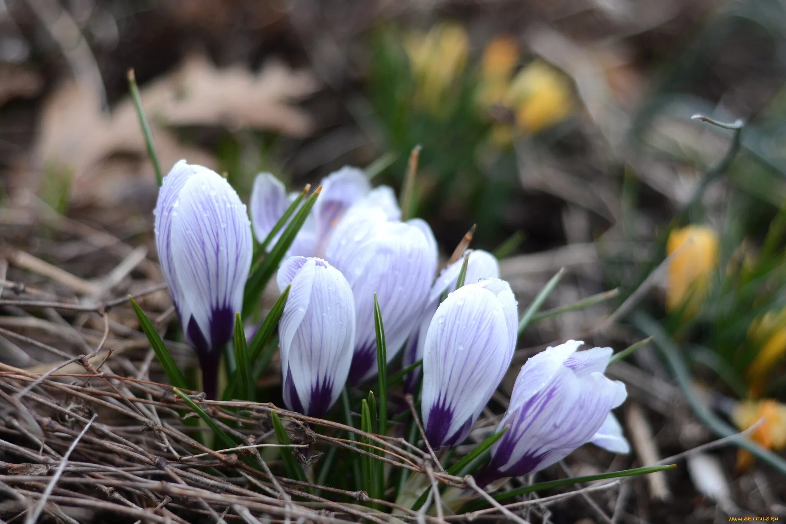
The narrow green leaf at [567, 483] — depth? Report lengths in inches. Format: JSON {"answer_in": 7.1}
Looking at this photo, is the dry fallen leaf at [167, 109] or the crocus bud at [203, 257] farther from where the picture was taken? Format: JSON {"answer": "dry fallen leaf"}
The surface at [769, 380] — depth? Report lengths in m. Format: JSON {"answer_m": 0.272}
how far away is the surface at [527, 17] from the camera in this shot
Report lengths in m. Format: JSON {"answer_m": 0.467}
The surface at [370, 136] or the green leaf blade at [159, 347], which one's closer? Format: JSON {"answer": "green leaf blade at [159, 347]"}
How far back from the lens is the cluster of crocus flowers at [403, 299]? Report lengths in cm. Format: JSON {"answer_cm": 18.2}
